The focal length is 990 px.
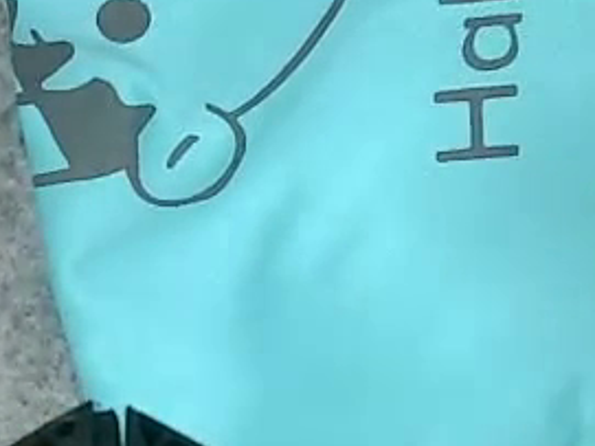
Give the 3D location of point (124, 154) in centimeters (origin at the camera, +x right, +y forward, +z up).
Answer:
(-3.9, 22.2, 1.5)

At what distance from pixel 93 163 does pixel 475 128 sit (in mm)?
87

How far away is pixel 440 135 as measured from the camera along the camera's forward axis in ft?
0.77

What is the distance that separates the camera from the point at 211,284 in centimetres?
23.1

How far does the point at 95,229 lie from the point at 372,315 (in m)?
0.07

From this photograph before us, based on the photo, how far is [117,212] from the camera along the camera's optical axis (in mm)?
225

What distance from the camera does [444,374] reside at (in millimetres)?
242

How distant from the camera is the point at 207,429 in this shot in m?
0.24

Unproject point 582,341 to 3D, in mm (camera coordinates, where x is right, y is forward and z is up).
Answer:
(67, 245, -28)

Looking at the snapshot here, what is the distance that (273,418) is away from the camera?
0.24 metres

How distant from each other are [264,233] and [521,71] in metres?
0.07

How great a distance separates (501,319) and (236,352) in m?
0.06

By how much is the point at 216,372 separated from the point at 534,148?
89 mm

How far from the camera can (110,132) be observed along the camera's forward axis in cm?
22.1

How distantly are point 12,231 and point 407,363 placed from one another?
101 mm

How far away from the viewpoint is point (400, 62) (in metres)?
0.23

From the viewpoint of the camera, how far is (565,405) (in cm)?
24.6

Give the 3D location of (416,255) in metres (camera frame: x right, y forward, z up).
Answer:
(0.027, 0.237, -0.008)
